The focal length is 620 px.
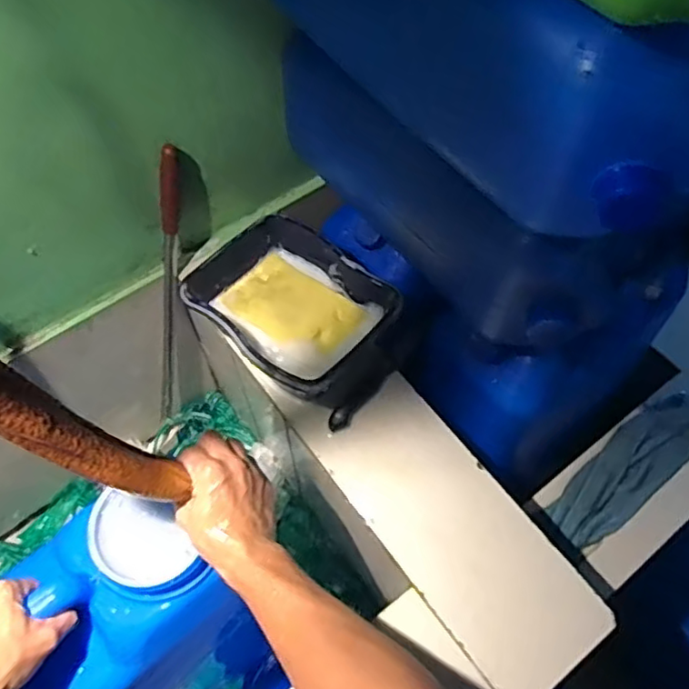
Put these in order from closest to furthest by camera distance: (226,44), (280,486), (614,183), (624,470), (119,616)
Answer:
(614,183)
(119,616)
(226,44)
(624,470)
(280,486)

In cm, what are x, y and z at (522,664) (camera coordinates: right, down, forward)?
(16.0, 28.7, 55.5)

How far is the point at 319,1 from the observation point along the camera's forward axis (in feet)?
1.75

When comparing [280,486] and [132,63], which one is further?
[280,486]

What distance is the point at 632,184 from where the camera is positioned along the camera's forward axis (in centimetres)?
37.9

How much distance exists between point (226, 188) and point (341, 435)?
340 millimetres

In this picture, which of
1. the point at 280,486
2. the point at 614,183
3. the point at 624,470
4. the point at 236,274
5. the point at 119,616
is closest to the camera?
the point at 614,183

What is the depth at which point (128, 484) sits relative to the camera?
47.7 centimetres

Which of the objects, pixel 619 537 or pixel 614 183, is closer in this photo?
pixel 614 183

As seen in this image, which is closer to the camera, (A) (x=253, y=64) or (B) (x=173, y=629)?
(B) (x=173, y=629)

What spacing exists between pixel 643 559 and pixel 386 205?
51.3 cm

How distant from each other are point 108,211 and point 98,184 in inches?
1.53

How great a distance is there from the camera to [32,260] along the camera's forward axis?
2.226ft

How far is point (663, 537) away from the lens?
0.75m

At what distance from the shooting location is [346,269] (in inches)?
27.73

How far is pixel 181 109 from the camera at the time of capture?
0.64 m

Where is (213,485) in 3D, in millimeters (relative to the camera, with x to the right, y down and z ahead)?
(-110, 118, 517)

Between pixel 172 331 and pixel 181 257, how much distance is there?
12.3 cm

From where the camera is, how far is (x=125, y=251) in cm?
74.1

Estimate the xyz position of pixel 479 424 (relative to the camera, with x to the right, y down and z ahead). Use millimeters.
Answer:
(156, 93, 714)

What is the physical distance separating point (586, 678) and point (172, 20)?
1.32 meters

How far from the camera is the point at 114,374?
0.94m

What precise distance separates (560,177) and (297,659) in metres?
0.37
